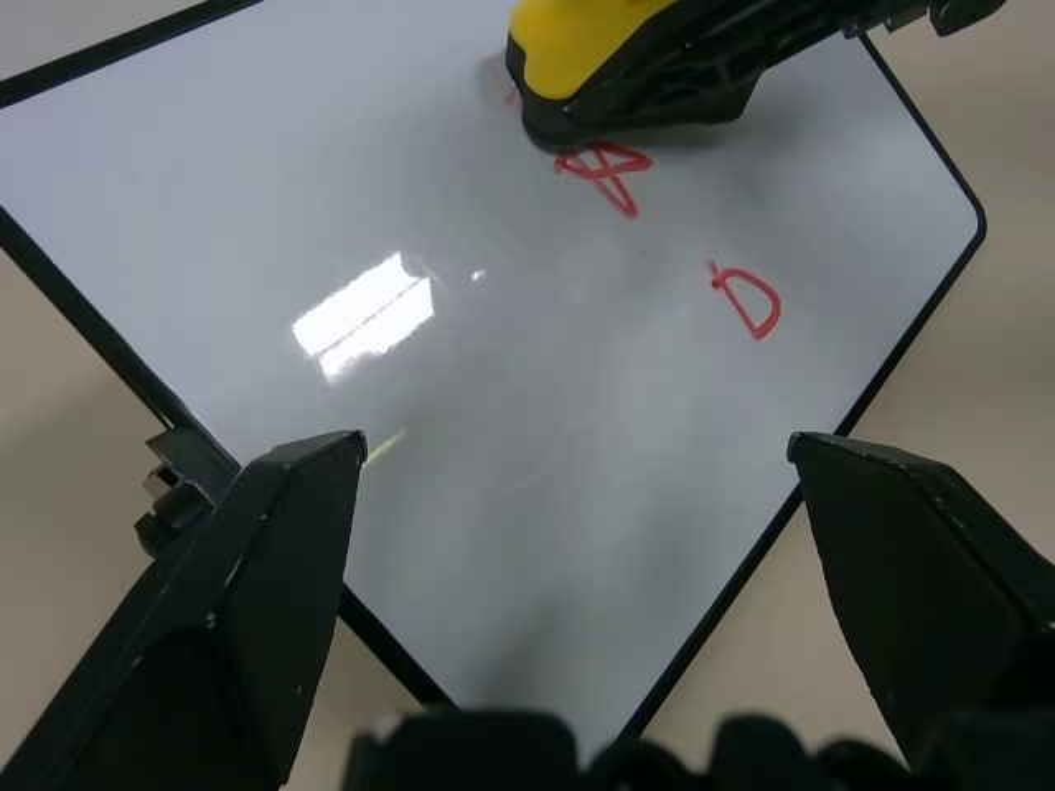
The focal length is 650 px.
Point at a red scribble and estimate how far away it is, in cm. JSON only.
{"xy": [722, 276], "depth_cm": 17.7}
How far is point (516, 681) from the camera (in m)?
0.13
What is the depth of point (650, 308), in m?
0.17
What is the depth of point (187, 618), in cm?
5.7
